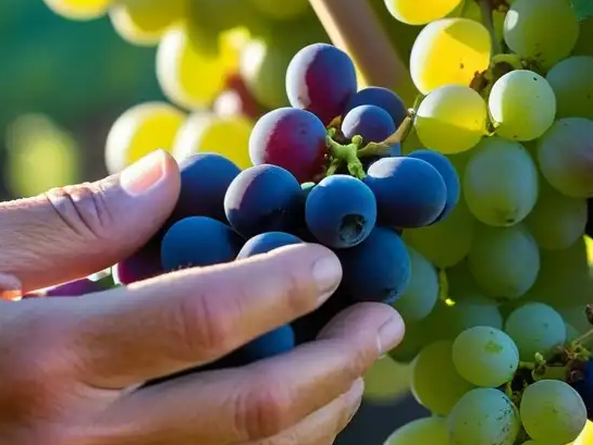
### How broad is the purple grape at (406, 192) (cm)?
1.7 centimetres

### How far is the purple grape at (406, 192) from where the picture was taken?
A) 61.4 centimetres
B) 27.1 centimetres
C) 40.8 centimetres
C

